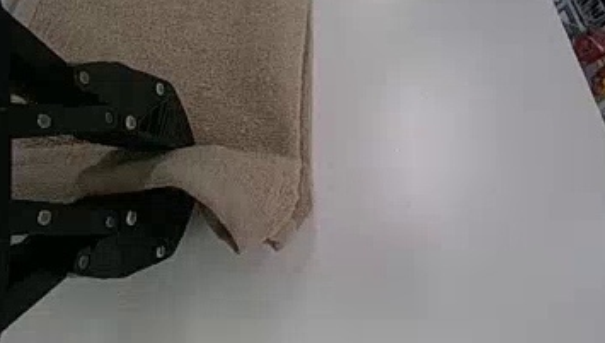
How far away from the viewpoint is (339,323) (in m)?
0.199

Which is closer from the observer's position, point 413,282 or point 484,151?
point 413,282

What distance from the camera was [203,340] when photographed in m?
0.174

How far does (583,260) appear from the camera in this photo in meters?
0.285

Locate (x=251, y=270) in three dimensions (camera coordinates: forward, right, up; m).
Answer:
(0.195, -0.026, -0.052)

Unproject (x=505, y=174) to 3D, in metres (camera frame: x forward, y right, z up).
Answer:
(0.295, 0.167, -0.003)

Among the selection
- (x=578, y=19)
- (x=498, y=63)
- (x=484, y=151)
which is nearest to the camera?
(x=484, y=151)

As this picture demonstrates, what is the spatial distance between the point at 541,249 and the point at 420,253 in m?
0.114

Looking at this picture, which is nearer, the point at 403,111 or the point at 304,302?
the point at 304,302

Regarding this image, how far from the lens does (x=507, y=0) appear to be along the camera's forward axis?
0.430 meters

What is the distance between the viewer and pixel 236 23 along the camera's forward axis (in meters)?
0.259

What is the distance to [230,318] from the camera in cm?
18.2

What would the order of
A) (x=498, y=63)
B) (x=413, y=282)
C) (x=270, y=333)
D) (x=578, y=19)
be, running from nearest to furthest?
1. (x=270, y=333)
2. (x=413, y=282)
3. (x=498, y=63)
4. (x=578, y=19)

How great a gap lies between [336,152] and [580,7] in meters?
2.244

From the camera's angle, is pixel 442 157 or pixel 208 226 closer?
pixel 208 226

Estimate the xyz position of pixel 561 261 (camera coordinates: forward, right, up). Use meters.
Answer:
(0.275, 0.201, -0.070)

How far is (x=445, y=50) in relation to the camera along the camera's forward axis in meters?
0.341

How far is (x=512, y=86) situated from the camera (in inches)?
14.00

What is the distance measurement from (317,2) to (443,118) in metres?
0.142

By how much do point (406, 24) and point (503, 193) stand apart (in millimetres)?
174

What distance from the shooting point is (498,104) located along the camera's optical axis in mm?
333

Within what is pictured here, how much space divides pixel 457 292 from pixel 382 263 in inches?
2.20

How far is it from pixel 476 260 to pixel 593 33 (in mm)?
1545
